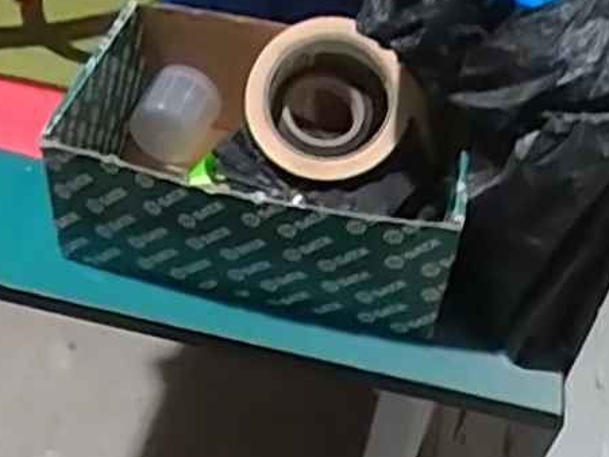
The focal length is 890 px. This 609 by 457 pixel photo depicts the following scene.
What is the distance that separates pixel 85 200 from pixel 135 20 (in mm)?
158

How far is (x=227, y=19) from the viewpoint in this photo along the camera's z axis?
0.61m

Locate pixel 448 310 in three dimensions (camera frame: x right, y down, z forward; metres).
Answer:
(0.089, 0.050, 0.551)

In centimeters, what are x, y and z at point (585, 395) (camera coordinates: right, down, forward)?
(15.6, 9.3, 50.0)

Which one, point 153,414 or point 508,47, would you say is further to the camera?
point 153,414

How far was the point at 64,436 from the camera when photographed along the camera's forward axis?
4.444 feet

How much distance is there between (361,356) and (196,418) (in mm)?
909

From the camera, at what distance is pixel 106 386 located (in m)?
1.43

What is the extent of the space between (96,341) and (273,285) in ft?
3.27

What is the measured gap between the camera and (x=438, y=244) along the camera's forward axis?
49.7 cm

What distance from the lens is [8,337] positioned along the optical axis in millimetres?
1422

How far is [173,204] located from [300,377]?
0.90m

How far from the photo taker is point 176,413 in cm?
140.4

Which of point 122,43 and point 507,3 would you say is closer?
point 507,3

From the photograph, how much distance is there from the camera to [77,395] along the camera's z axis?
1.42m

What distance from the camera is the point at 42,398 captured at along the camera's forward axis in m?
1.40

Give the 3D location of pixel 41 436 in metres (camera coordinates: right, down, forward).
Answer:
(-0.398, 0.313, 1.346)

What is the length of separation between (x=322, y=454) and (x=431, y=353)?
32.59 inches

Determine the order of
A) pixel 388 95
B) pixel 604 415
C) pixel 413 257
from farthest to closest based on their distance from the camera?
pixel 388 95 → pixel 413 257 → pixel 604 415

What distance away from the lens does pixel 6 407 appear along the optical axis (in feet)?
4.48

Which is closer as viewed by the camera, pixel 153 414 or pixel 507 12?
pixel 507 12

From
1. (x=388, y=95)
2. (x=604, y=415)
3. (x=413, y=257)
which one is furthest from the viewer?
(x=388, y=95)

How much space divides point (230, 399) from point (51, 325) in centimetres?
32.0
